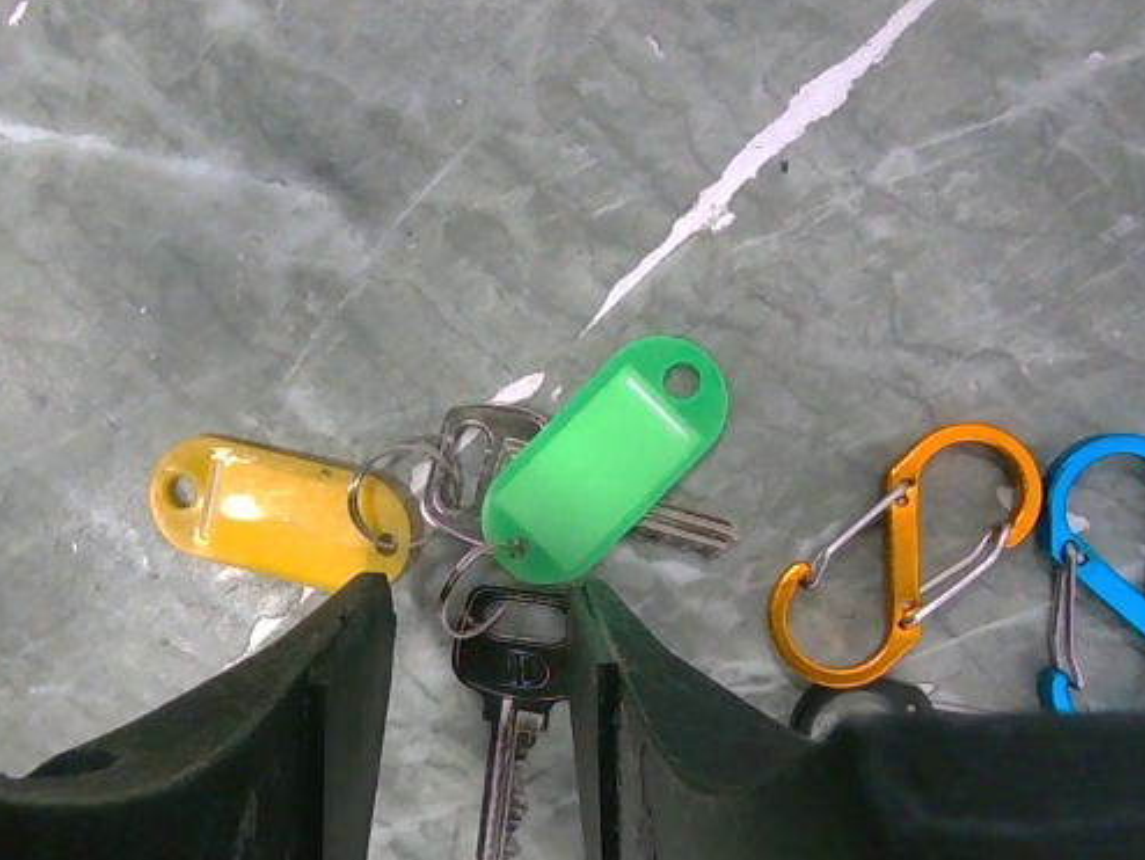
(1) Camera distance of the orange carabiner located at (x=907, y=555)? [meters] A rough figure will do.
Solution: 0.15
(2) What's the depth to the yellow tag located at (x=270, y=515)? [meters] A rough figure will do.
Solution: 0.16
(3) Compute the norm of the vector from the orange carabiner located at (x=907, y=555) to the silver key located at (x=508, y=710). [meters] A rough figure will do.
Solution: 0.07
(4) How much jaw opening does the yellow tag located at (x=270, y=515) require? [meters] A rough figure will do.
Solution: 0.02
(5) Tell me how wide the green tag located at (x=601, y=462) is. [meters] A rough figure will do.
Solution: 0.02
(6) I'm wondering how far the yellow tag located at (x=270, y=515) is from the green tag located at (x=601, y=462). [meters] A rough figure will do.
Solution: 0.06
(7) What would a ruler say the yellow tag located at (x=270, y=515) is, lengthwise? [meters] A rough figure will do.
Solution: 0.05
